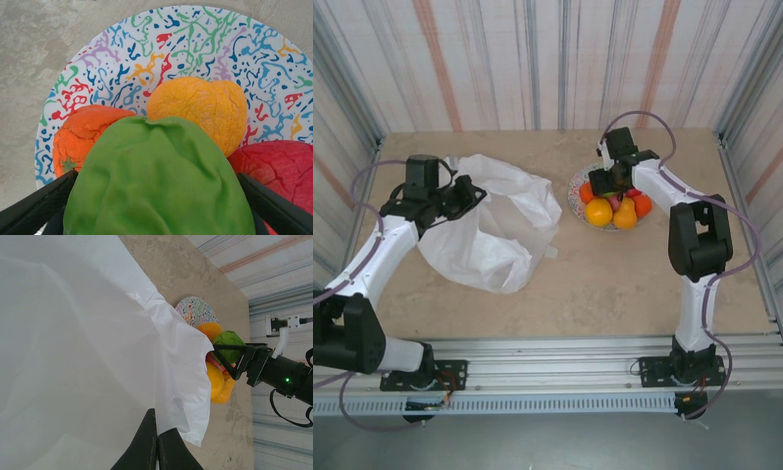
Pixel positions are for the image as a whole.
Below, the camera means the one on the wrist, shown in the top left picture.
Question: Between the green apple located at (161, 152) and the yellow-orange fruit located at (200, 110), what's closest to the camera?
Answer: the green apple

Question: Can you tell me whether the red fruit located at (279, 164) or the speckled plate located at (196, 44) is closer to the camera?
Answer: the red fruit

Question: Can you tell how far the spot at (82, 141) is from the camera?
Answer: 108 millimetres

Question: Please compare the spot at (90, 167) and the spot at (119, 33) and say which is nearer to the camera.
Answer: the spot at (90, 167)

Question: What's the camera depth reading for the spot at (141, 134)?
Answer: 76 millimetres

Question: How far off is the spot at (181, 199) from whoever took this picture?
Answer: 63 millimetres

Question: Report the depth value at the spot at (231, 183).
Answer: 72 millimetres

